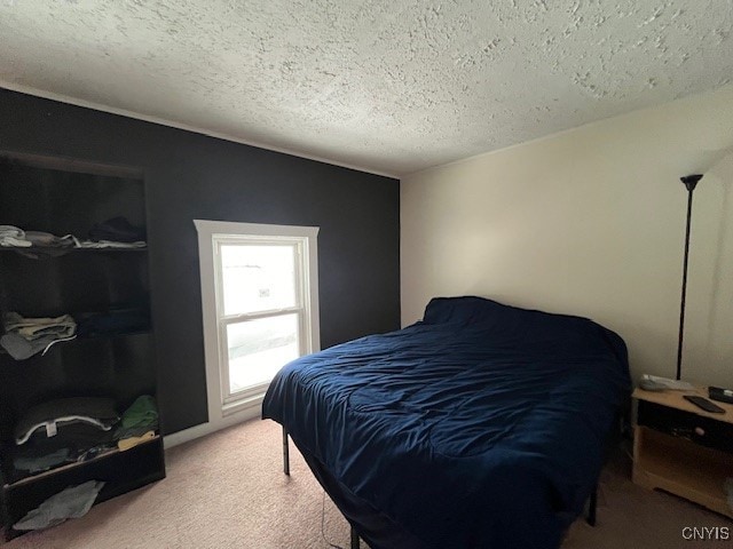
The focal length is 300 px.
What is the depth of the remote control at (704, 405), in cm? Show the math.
Opposite edges: (684, 395), (724, 413)
Real span across the line of sight ≈ 22.8 cm
Span in pixels = √((724 − 684)² + (413 − 395)²) = 44 px
Depth = focal length × real span / span in pixels = 300 × 22.8 / 44 = 155.5 cm
